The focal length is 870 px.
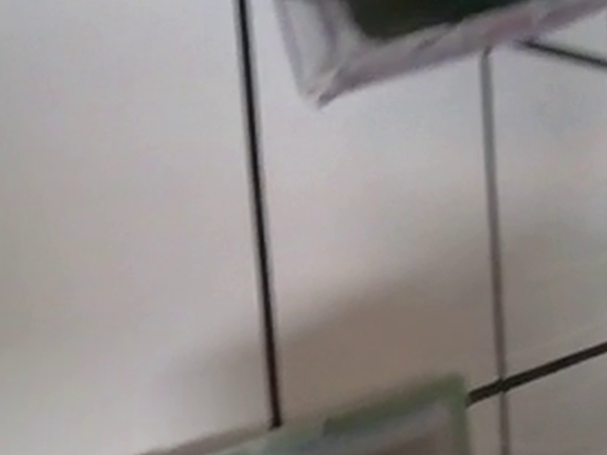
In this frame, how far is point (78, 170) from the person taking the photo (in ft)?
0.47

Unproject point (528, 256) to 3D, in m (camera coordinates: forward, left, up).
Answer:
(0.272, -0.068, -0.009)

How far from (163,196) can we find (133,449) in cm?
4.6

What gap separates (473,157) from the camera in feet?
0.81

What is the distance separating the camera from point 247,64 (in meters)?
0.18

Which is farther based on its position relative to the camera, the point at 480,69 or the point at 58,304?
the point at 480,69

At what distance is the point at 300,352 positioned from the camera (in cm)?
18.5

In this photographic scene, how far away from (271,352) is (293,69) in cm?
6.0

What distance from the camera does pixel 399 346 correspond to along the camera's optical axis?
21.4cm

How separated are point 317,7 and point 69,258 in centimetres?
8.8

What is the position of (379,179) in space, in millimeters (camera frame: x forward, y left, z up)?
(212, -18, 11)

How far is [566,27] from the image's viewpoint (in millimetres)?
300

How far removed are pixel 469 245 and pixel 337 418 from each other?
74mm

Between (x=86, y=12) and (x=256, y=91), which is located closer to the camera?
(x=86, y=12)

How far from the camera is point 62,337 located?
0.14 metres

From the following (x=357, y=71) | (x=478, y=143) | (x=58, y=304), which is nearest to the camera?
(x=58, y=304)

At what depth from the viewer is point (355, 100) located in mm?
206

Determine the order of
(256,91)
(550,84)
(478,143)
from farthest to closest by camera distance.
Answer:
(550,84), (478,143), (256,91)

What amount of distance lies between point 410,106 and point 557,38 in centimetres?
9.4

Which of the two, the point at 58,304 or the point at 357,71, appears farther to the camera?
the point at 357,71

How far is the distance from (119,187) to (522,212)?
0.504 feet

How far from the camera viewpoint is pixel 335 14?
198 mm

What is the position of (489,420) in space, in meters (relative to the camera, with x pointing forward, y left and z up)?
(0.248, -0.053, -0.055)
